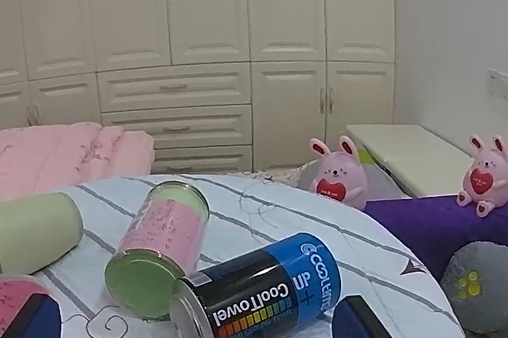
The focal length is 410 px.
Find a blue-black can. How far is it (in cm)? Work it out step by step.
Position in the image: (276, 288)
Edges: (237, 257), (274, 335)
Size in the image = √((274 - 237)² + (335 - 257)²) = 86 px
Actual size ≈ 5.8 cm
Distance = focal length · actual size / size in the image = 410 · 5.8 / 86 = 27.7 cm
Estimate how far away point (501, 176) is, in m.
0.662
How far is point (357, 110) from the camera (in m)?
2.034
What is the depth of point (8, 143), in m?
1.410
